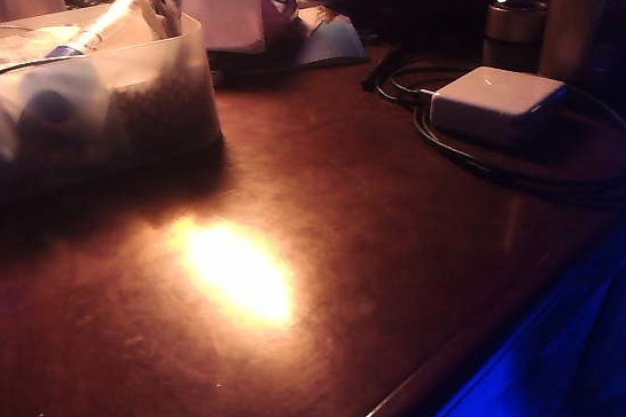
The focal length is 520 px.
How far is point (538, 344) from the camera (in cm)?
28.8
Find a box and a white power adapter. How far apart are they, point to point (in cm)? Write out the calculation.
Box: pixel (55, 125), depth: about 35.9 cm
White power adapter: pixel (493, 105), depth: about 38.9 cm
Difference across the image: about 31.0 cm
Depth difference = 38.9 - 35.9 = 3.0 cm
Distance = sqrt(difference across the image^2 + depth difference^2) = sqrt(31.0^2 + 3.0^2) = 31.1 cm
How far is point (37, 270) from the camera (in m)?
0.305
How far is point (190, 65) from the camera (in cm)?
38.9
